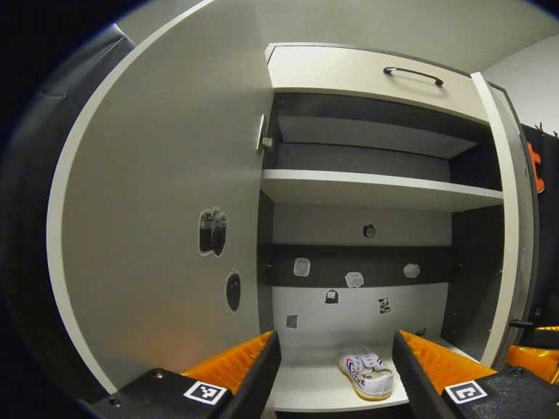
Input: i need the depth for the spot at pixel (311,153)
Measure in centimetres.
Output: Approximately 57.0cm.
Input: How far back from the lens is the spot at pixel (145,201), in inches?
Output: Approximately 3.4in.
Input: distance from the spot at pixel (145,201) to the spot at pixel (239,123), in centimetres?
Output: Approximately 13.8cm.
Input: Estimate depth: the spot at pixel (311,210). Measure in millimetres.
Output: Approximately 535mm.
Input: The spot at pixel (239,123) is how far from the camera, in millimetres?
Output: Approximately 195mm.
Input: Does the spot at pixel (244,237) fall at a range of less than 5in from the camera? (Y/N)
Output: N.
